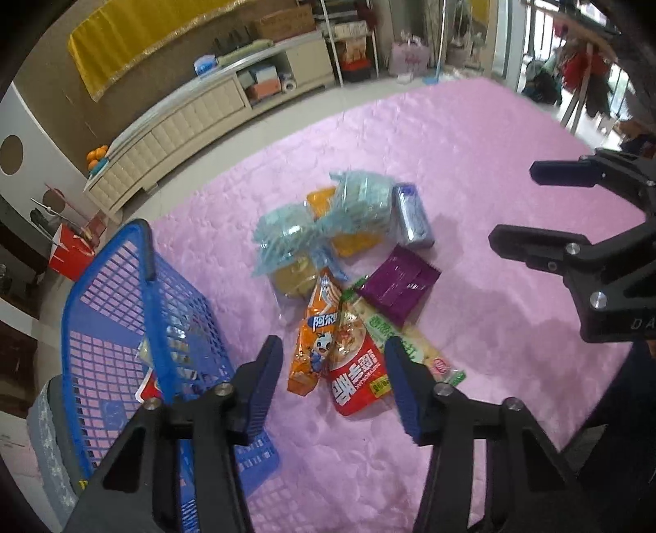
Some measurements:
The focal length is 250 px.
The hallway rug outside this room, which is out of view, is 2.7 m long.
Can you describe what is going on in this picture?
Black grippers reach in over a pink quilted surface holding a pile of packaged items, with a plastic basket beside it and a cabinet in the background.
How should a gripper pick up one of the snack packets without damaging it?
Gently, by its sealed edge.
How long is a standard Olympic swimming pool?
A standard Olympic swimming pool is 50 metres long.
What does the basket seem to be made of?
It seems to be made of plastic.
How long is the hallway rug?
The hallway rug is 2.7 m long.
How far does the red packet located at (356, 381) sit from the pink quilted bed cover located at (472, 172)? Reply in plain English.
Taking depth into account, the pink quilted bed cover located at (472, 172) and the red packet located at (356, 381) are 12 in apart.
